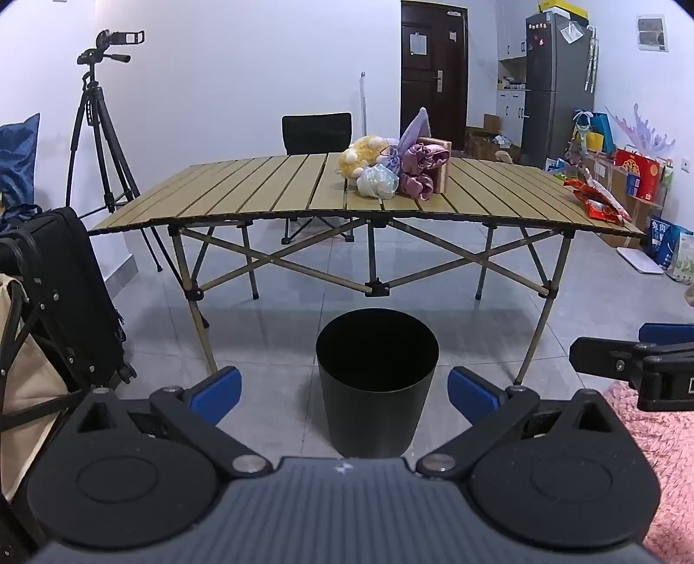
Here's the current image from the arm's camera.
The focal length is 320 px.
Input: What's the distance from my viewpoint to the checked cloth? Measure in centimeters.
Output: Not in view.
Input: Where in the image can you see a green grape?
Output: Not in frame.
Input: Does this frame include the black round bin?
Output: Yes.
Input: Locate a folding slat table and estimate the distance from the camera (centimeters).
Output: column 260, row 191, 60 cm
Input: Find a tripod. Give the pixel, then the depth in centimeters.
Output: column 110, row 131, 72 cm
